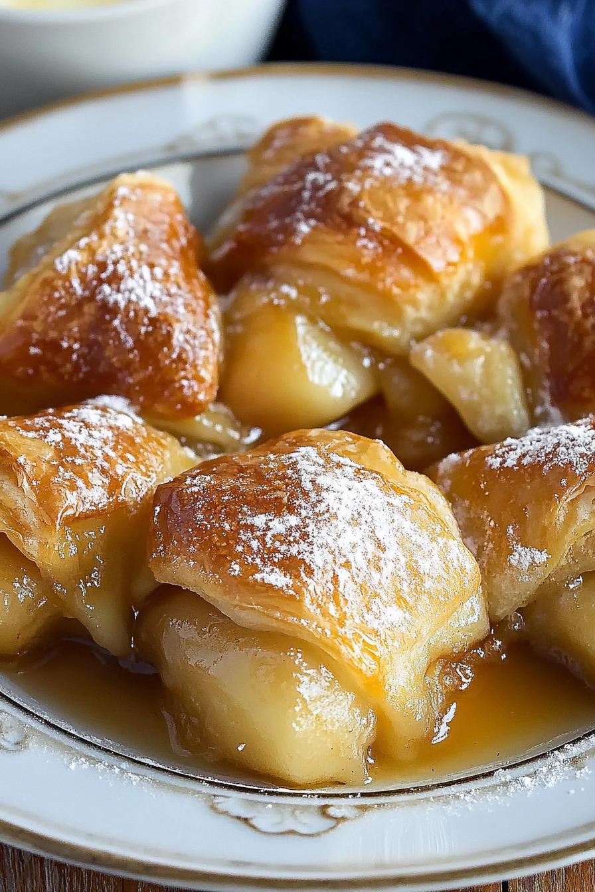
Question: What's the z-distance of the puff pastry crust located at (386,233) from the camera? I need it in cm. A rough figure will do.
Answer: Its depth is about 37 centimeters.

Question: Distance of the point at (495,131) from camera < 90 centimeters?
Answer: yes

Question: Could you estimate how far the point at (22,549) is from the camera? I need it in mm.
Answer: The point at (22,549) sits about 315 millimeters away.

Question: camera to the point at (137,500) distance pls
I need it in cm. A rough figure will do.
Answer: About 33 centimeters from the camera.

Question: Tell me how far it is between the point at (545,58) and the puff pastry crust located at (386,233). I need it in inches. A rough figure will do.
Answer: It comes to 5 inches.

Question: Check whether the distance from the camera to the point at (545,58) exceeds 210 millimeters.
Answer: yes

